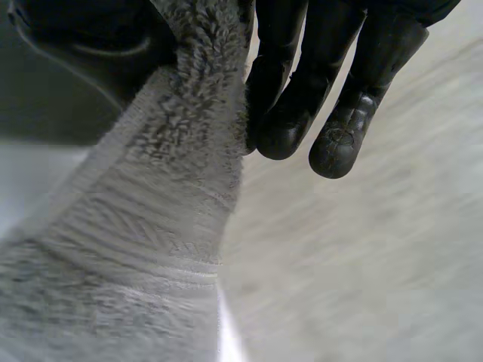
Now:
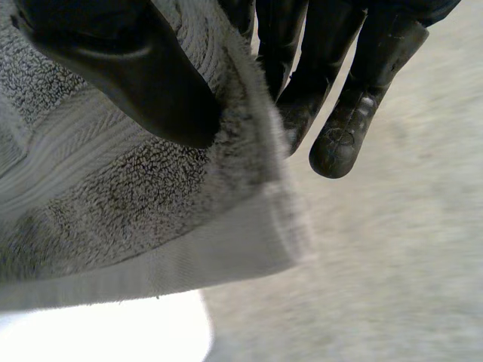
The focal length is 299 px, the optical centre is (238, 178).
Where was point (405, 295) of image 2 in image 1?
out of view
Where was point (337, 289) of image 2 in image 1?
out of view
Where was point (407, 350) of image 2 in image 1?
out of view
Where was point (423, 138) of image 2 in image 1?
out of view
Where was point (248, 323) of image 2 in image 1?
out of view
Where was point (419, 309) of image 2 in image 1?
out of view
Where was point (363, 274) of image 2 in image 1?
out of view
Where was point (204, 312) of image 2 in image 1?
out of view
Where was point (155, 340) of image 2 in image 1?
out of view
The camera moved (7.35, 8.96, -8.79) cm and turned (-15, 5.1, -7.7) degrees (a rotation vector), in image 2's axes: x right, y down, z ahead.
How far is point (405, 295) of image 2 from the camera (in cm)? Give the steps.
Match in image 1: out of view, so can't triangulate
Depth by eye ≈ 64.4 cm
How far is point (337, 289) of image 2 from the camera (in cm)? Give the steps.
Match in image 1: out of view, so can't triangulate
Depth by eye ≈ 67.8 cm
